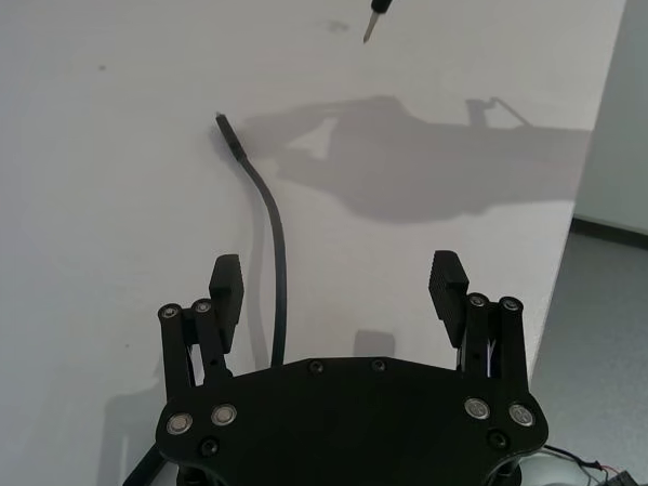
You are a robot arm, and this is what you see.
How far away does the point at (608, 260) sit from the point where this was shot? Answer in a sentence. The point at (608, 260) has a depth from the camera of 1.210 metres.
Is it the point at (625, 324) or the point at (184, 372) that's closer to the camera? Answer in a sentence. When the point at (625, 324) and the point at (184, 372) are compared by distance to the camera, the closer is the point at (184, 372).
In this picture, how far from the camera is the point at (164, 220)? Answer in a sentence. The camera is separated from the point at (164, 220) by 0.255 metres.
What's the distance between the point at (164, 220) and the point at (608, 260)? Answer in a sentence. The estimated distance from the point at (608, 260) to the point at (164, 220) is 1.320 metres.
